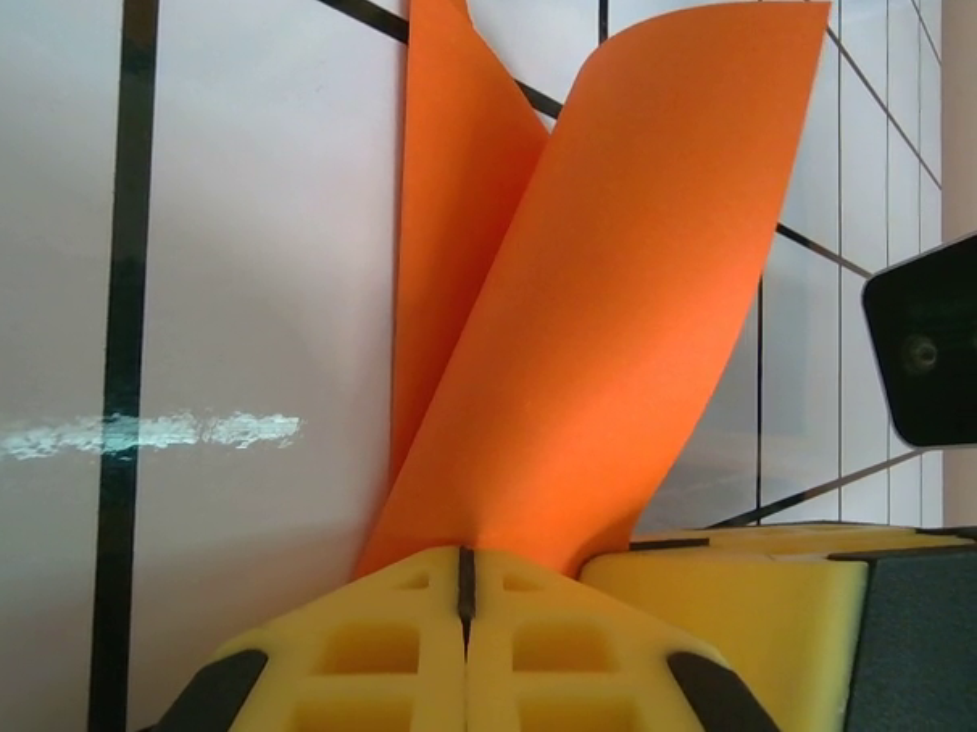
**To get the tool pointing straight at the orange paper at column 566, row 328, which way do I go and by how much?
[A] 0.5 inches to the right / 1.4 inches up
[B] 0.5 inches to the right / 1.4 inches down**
A

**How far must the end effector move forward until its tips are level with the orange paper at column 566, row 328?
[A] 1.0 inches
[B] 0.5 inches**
B

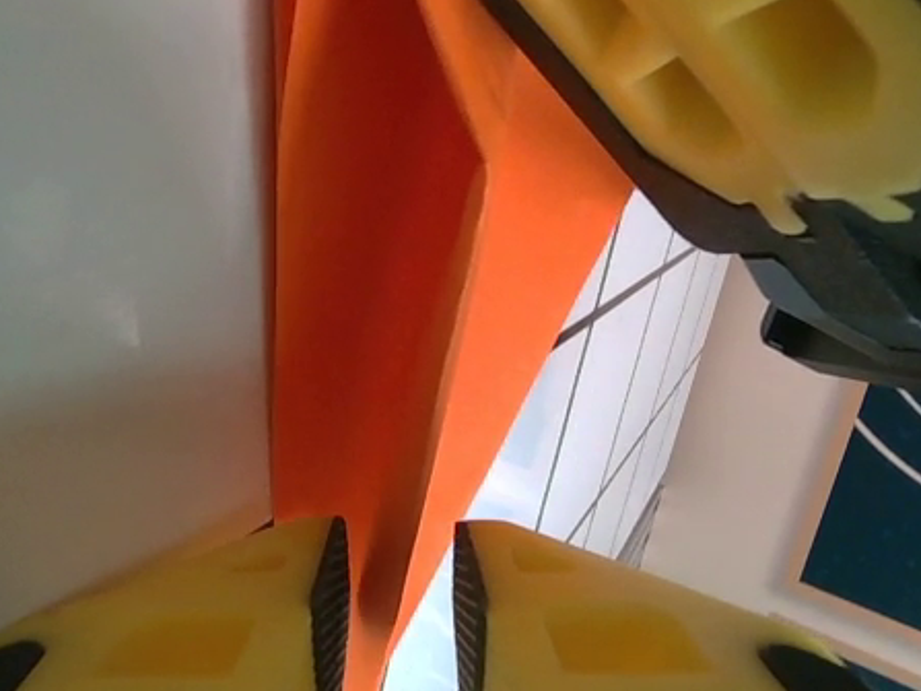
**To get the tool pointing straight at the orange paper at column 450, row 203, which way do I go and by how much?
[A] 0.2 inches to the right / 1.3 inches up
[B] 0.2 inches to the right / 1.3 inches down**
A

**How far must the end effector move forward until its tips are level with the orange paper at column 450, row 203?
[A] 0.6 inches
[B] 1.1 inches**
B

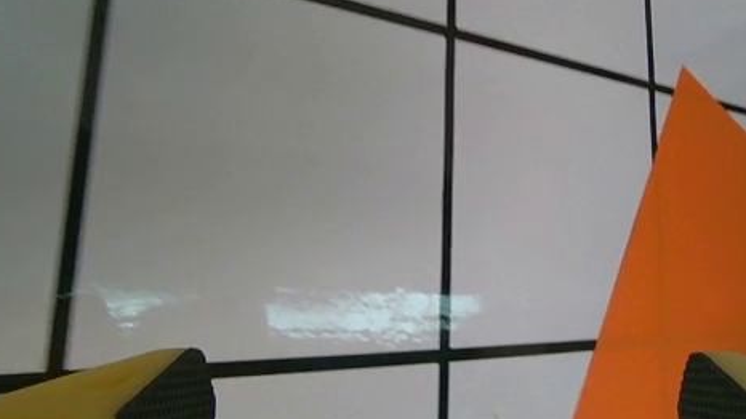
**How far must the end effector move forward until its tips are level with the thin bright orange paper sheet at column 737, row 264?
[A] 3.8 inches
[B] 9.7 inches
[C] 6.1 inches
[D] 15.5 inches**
C

